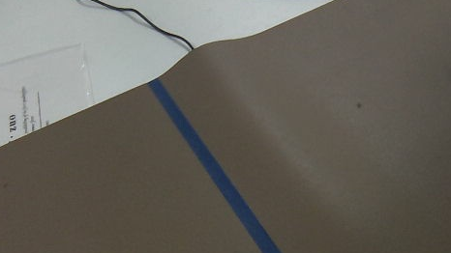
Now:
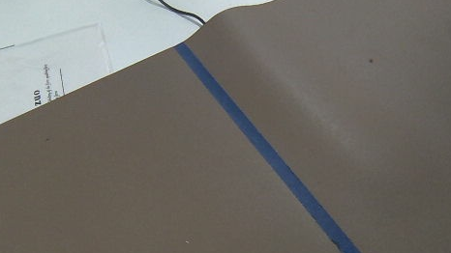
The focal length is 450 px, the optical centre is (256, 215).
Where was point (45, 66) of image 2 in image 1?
[23, 88]
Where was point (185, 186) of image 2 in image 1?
[148, 246]
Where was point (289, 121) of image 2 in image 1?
[267, 173]
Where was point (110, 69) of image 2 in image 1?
[90, 94]
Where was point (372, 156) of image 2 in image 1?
[355, 219]
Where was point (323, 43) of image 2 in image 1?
[309, 84]
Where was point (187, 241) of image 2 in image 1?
out of view
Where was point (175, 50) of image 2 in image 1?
[149, 88]
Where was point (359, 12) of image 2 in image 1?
[350, 49]
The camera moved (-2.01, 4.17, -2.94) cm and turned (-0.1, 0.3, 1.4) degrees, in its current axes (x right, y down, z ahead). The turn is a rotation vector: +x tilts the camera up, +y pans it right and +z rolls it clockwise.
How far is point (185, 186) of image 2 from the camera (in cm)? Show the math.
In image 1: (148, 246)
Lens distortion: small
With the camera's turn undone = (148, 246) rotated by (0.1, -0.3, -1.4) degrees = (146, 248)
Parallax in y = 248 - 186 = 62 px
Pixels from centre = 248 - 215 = 33 px
Depth = (focal length * move down - pixels from centre * move ahead) / parallax = (450 * 4.17 - 33 * (-2.94)) / 62 = (1876.5 - (-97.02)) / 62 = 1973.52 / 62 = 31.8 cm
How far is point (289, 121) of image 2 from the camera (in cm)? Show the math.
In image 1: (267, 173)
Lens distortion: small
With the camera's turn undone = (267, 173) rotated by (0.1, -0.3, -1.4) degrees = (264, 172)
Parallax in y = 172 - 121 = 51 px
Pixels from centre = 172 - 215 = -43 px
Depth = (focal length * move down - pixels from centre * move ahead) / parallax = (450 * 4.17 - (-43) * (-2.94)) / 51 = (1876.5 - 126.42) / 51 = 1750.08 / 51 = 34.3 cm
